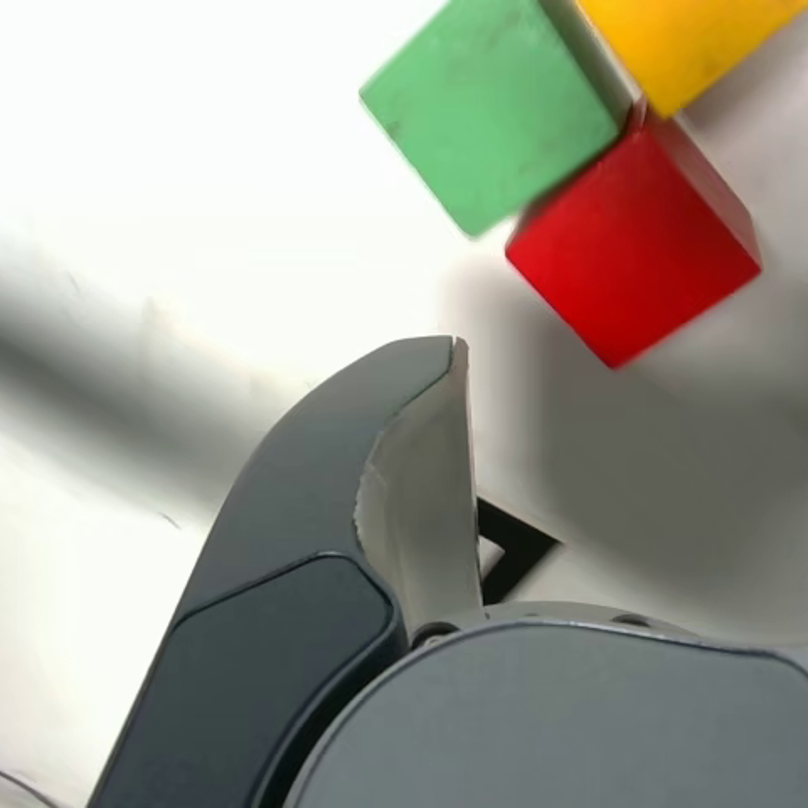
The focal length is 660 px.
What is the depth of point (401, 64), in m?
0.13
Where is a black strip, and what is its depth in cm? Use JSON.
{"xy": [526, 546], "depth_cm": 25.7}
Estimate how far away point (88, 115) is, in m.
0.20
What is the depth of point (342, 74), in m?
0.17
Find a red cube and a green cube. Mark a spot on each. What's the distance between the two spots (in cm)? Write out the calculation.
Red cube: pixel (645, 243), depth ≈ 13.8 cm
Green cube: pixel (485, 101), depth ≈ 13.1 cm
Offset across the image ≈ 4.3 cm
Depth offset = 13.8 - 13.1 = 0.7 cm
Straight-line distance = √(offset across the image² + depth offset²) = √(4.3² + 0.7²) = 4.4 cm
